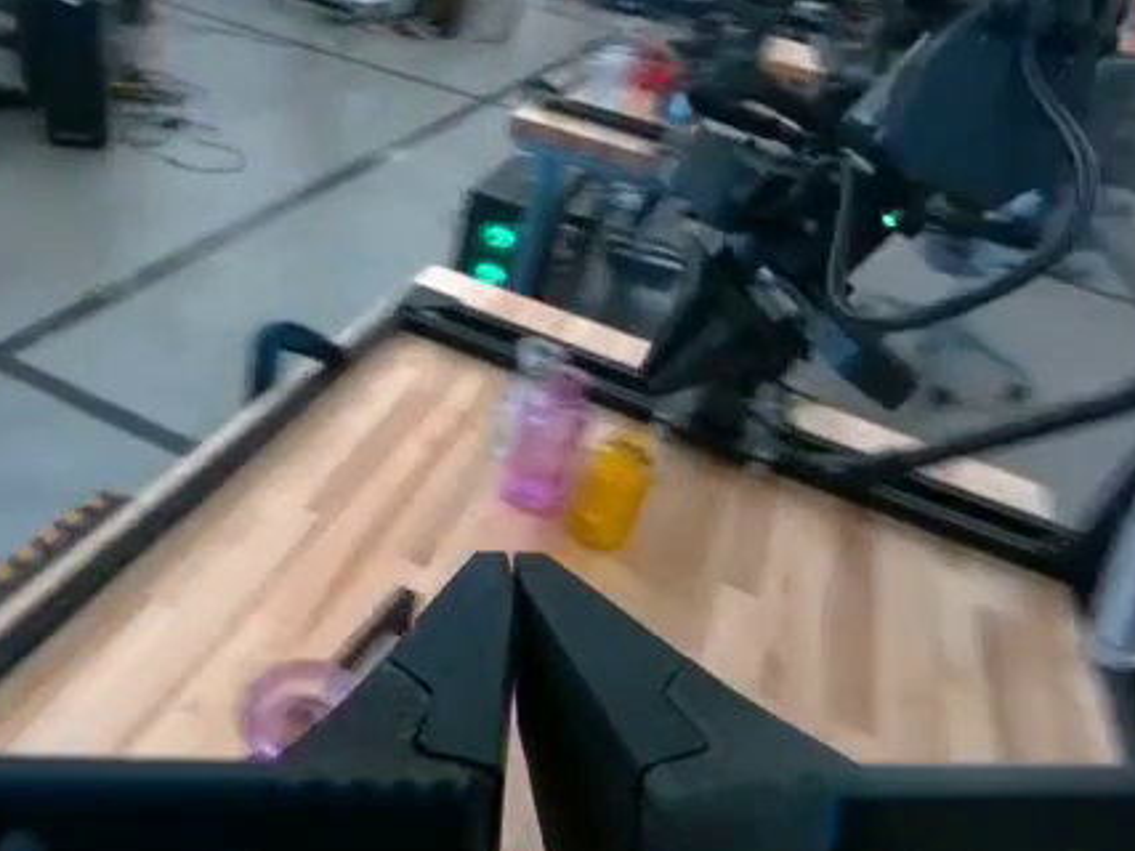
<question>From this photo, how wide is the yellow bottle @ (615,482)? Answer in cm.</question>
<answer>Around 5.5 centimeters across.</answer>
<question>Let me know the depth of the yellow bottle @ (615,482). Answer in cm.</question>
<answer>The depth is 71.4 centimeters.</answer>
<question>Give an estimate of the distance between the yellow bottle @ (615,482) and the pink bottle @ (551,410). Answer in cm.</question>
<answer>About 8.0 centimeters, straight-line.</answer>
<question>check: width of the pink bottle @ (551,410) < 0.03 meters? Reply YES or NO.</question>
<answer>NO.</answer>
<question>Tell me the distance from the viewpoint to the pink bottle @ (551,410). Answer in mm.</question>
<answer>Roughly 730 millimeters from the viewpoint.</answer>
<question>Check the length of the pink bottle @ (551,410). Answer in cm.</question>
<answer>Approximately 13.4 centimeters.</answer>
